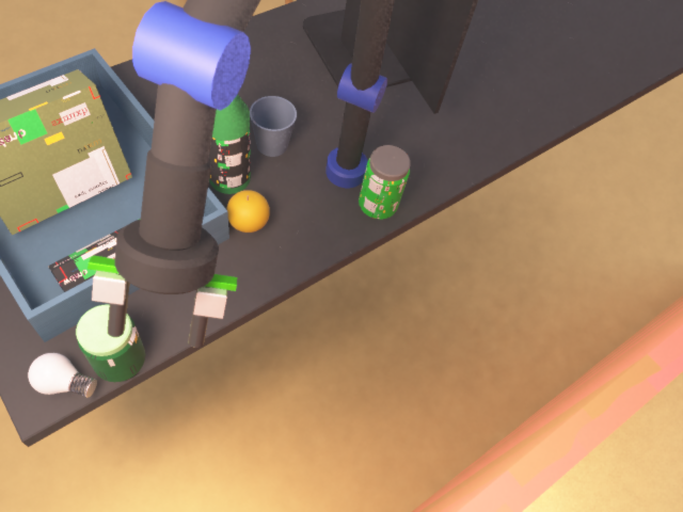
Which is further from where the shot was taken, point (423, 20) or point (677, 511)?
point (677, 511)

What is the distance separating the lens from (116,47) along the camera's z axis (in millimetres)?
2093

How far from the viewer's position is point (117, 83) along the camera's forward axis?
101.1 cm

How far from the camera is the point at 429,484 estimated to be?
4.873ft

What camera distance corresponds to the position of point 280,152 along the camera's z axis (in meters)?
1.060

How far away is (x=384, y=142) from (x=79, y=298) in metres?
0.575

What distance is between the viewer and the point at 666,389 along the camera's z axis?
5.532 ft

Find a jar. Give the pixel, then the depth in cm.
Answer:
(384,181), 94.1 cm

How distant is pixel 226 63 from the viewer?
39.5 centimetres

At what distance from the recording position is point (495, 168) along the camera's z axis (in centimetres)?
111.4

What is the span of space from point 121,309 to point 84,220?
0.524 metres

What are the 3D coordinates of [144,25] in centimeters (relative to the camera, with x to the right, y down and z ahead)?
(-12.3, -14.4, 38.8)

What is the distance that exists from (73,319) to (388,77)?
0.709 metres

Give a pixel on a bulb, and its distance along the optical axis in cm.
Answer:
[59,377], 78.9 cm

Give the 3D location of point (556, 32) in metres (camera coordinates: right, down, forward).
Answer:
(0.460, -0.478, 1.329)

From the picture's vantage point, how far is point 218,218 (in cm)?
90.8

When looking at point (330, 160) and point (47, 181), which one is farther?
point (330, 160)

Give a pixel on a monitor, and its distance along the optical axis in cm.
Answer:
(410, 37), 103.1 cm

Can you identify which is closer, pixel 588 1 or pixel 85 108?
pixel 85 108

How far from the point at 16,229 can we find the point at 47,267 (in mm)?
69
